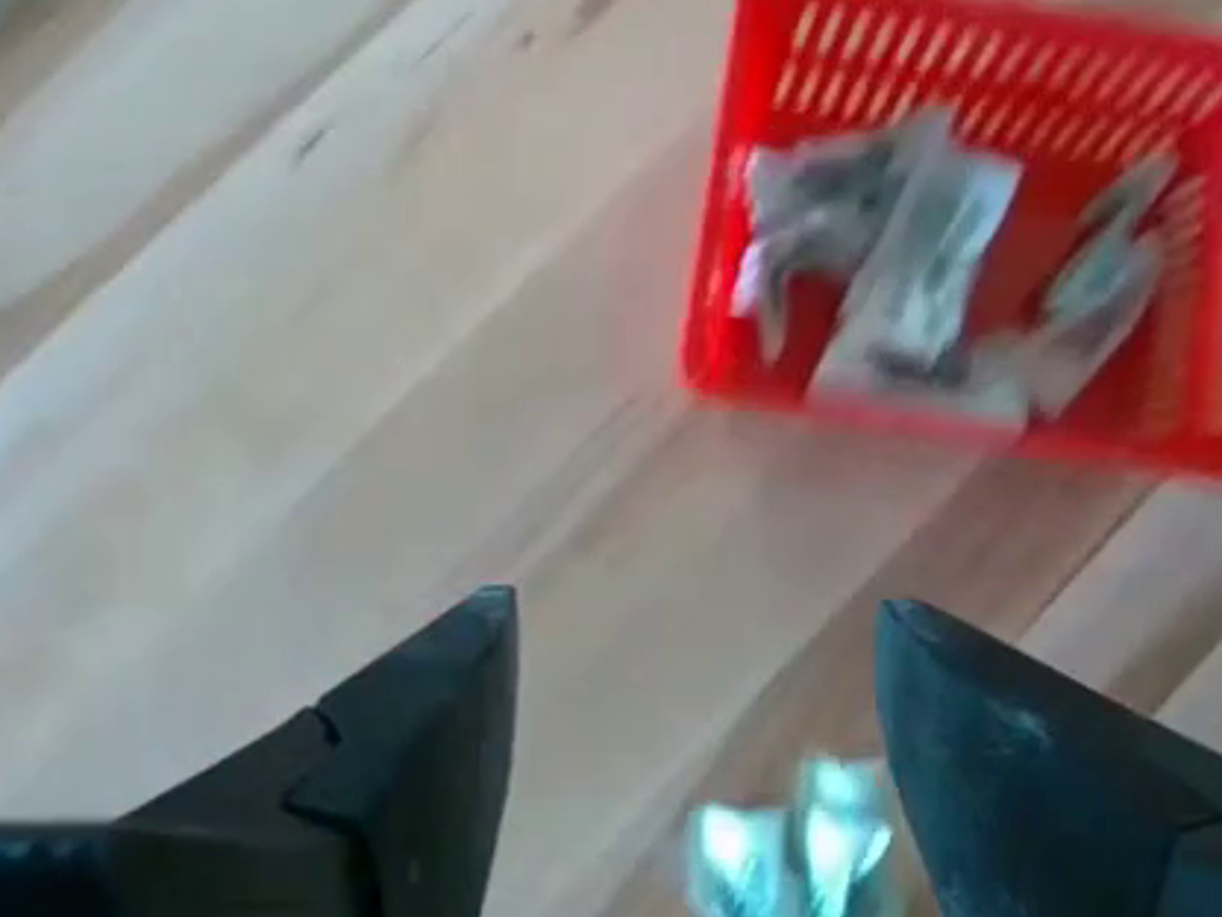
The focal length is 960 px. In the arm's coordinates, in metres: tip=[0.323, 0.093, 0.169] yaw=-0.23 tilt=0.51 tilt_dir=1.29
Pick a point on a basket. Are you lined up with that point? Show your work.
Basket: pixel (1076, 89)
Spot straight below the gripper: (645, 638)
Offset right in the picture: about 0.118 m
Offset up in the picture: about 0.147 m
Picture right, in the arm's axes = (cos(yaw), sin(yaw)) = (cos(-0.23), sin(-0.23)) = (0.974, -0.228)
Picture up, in the arm's axes = (-sin(yaw), cos(yaw)) = (0.228, 0.974)
Move = offset right * picture right + offset up * picture up = 0.118 * (0.974, -0.228) + 0.147 * (0.228, 0.974) = (0.148, 0.116) m
Goal = tip + move = (0.323, 0.093) + (0.148, 0.116) = (0.471, 0.209) m
Length of the move = sqrt(0.148^2 + 0.116^2) = 0.188 m
Lined up (within 0.02 m)? 0.188 >= 0.02, so no
